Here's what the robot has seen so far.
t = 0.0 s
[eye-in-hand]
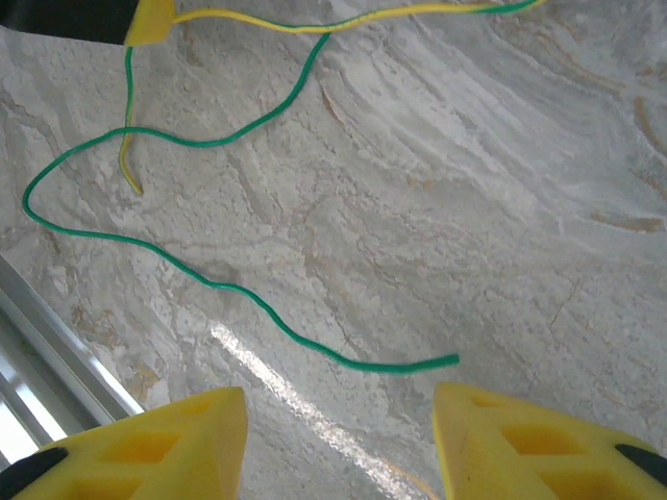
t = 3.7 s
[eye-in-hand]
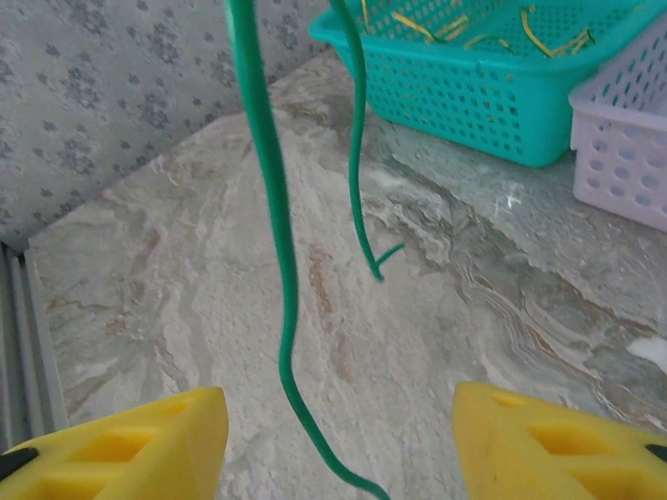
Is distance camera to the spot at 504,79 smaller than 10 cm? No.
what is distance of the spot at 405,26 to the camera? It's about 43.0 cm away.
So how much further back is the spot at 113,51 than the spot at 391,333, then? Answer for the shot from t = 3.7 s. I'd say 23.3 cm.
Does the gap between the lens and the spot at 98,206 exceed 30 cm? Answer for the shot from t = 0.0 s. No.
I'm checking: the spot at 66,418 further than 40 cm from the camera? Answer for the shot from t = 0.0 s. No.
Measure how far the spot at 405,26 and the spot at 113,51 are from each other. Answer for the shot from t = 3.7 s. 35.2 cm
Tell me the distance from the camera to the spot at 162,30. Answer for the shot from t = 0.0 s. I'd estimate 17.8 cm.
